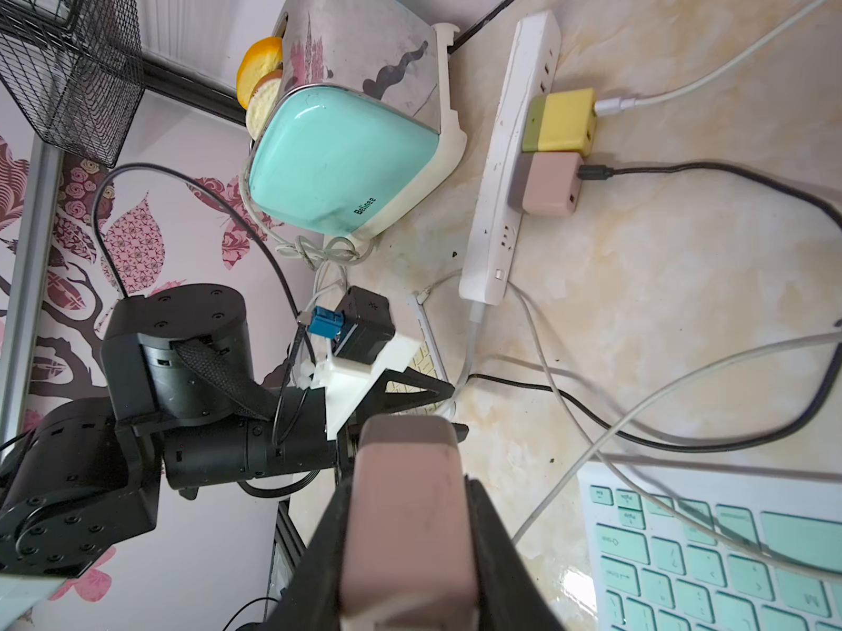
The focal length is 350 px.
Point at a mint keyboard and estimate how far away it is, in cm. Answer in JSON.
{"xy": [672, 581], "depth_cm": 19.7}
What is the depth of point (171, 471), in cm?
22.8
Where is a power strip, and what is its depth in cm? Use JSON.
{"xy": [539, 36], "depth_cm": 29.4}
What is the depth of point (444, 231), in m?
0.41
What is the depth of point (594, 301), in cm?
25.9
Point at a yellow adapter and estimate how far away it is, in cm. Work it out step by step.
Position in the image: (560, 114)
Endpoints: (526, 117), (595, 123)
Apparent size = √((595 - 526)² + (123 - 117)²) = 69 px
Real size ≈ 5.5 cm
Distance from the camera = focal length × real size / apparent size = 350 × 5.5 / 69 = 27.9 cm
